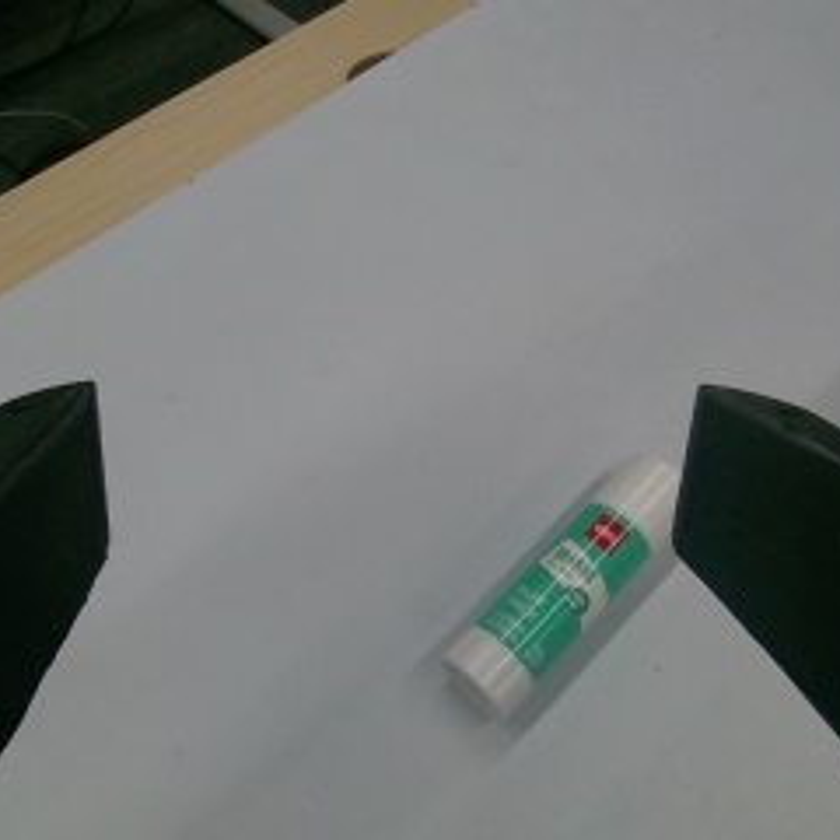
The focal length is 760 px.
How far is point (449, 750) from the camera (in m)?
0.230
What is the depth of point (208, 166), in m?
0.419
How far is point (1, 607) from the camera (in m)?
0.076
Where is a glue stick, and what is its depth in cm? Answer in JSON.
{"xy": [505, 652], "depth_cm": 21.9}
